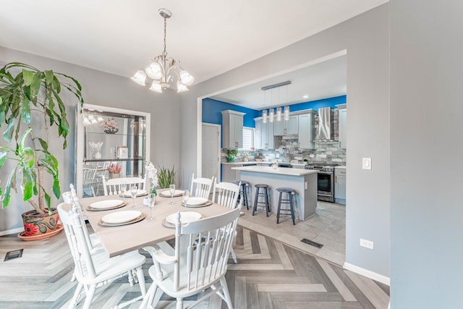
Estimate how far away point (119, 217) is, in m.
1.566
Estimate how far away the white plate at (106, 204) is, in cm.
189.4
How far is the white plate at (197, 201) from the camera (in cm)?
199.0
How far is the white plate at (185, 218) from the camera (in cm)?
155.5
